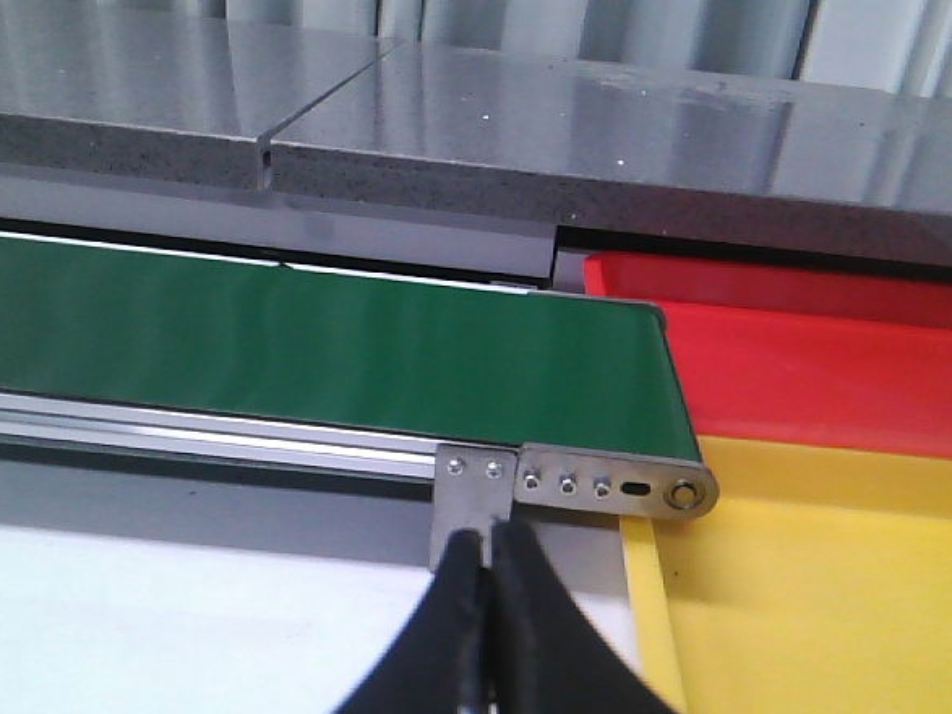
How far sideways must you move the gripper to be aligned with the yellow tray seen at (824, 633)? Answer: right by 13.9 cm
how much further forward from the gripper tips to the yellow tray Answer: around 18.1 cm
Vertically, in the tool's frame, how far is it from the tool tip's line to the yellow tray? Answer: down by 15.1 cm
